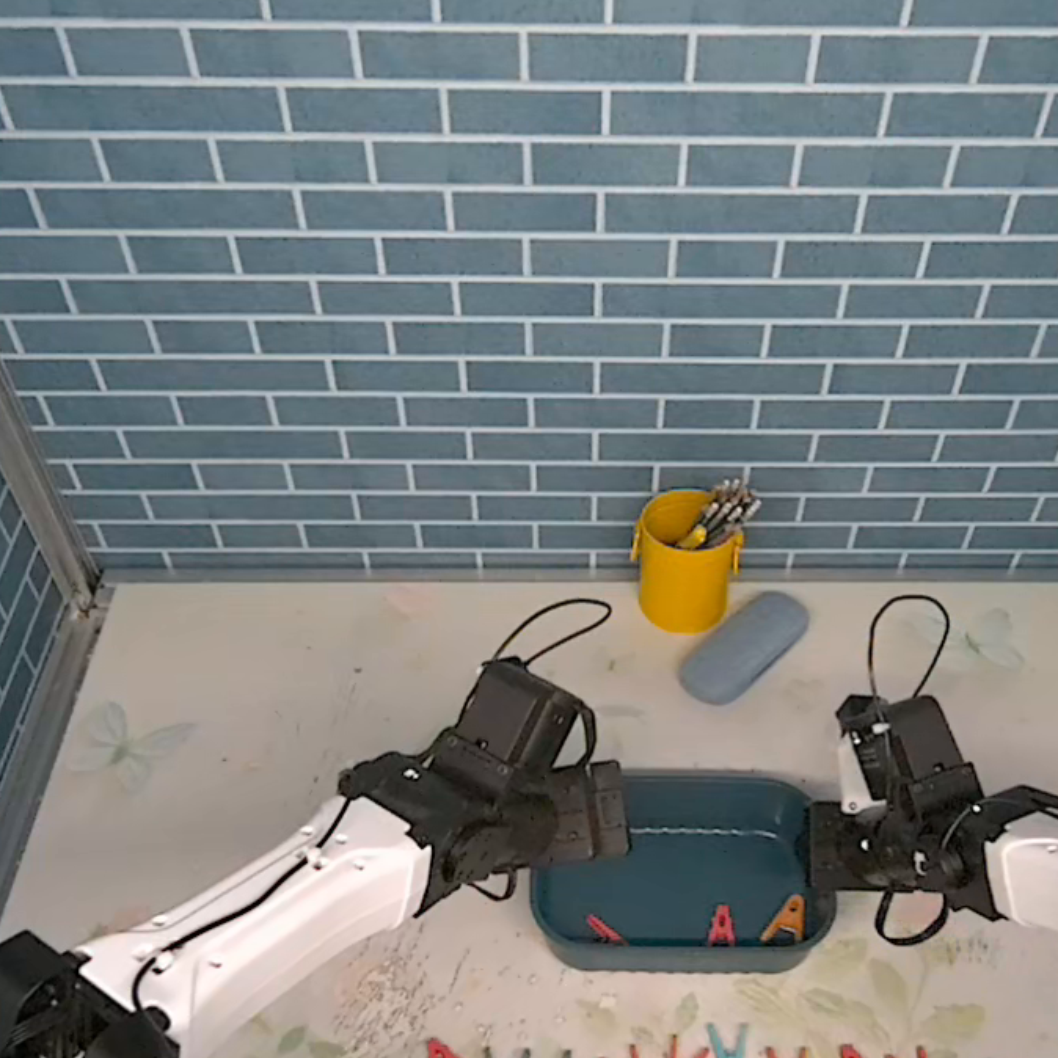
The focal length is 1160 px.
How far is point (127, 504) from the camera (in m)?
1.200
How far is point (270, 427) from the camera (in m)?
1.125
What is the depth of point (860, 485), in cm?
118.5
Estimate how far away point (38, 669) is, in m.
1.202
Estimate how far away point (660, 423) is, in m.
1.119
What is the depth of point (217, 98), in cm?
88.3
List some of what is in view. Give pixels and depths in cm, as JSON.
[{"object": "pens in bucket", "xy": [732, 506], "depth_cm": 105.9}, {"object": "yellow metal bucket", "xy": [685, 578], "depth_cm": 114.2}]
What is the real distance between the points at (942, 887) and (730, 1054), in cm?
28.4
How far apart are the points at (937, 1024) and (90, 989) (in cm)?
68.2
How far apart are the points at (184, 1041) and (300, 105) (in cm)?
72.4
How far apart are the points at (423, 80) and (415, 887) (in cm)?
62.5
